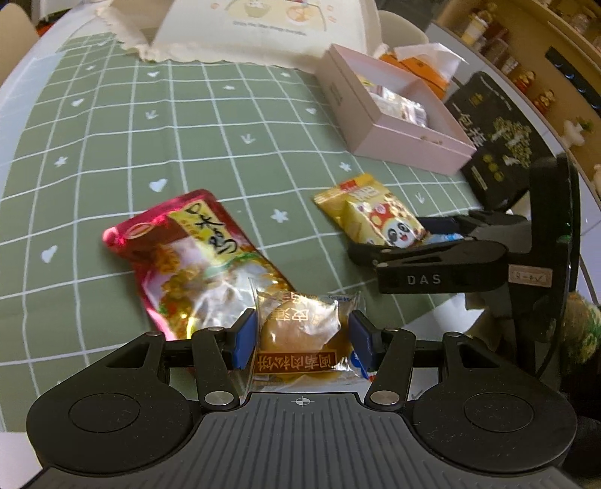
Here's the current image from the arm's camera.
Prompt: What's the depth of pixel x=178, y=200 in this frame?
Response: 20.0 cm

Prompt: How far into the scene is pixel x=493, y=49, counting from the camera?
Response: 90.3 cm

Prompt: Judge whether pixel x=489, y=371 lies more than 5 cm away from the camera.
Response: Yep

